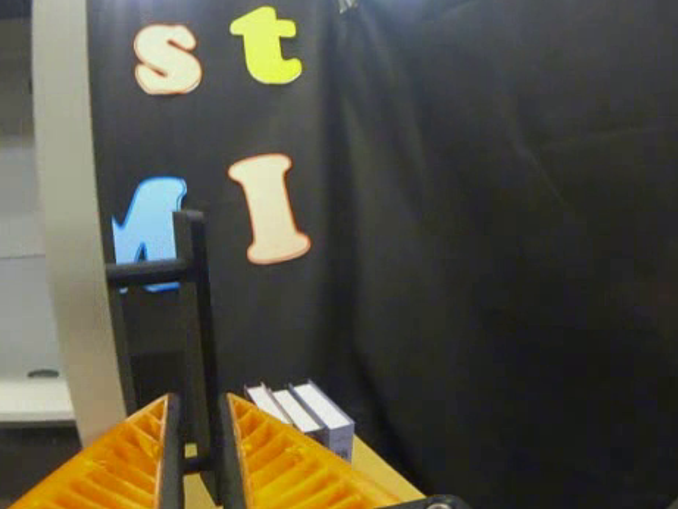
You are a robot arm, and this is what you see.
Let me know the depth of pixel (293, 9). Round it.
128 cm
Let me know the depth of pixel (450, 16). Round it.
92 cm
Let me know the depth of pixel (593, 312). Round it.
71 cm
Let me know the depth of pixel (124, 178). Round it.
110 cm
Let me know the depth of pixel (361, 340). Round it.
128 cm
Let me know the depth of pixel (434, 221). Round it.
108 cm
